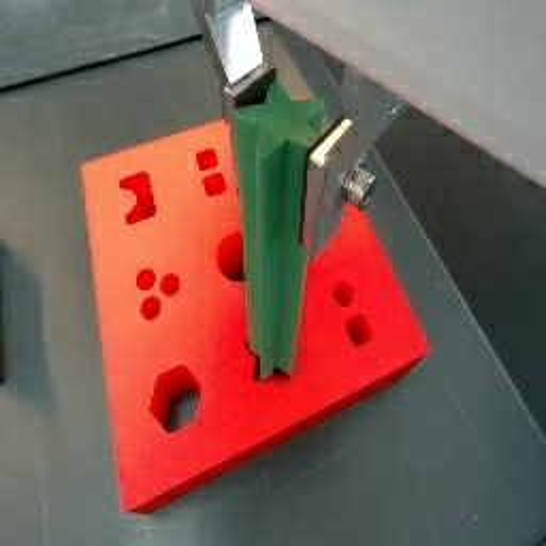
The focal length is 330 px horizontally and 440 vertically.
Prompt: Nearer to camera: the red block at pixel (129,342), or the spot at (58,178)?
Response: The red block at pixel (129,342).

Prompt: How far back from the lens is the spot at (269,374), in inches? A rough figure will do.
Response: 9 inches.

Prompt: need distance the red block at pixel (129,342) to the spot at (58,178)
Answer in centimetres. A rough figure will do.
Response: 21 centimetres.

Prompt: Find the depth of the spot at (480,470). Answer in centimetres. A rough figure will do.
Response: 27 centimetres.

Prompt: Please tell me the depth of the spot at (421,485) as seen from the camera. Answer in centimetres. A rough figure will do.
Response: 26 centimetres.

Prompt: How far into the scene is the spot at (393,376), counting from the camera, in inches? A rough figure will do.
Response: 10 inches.

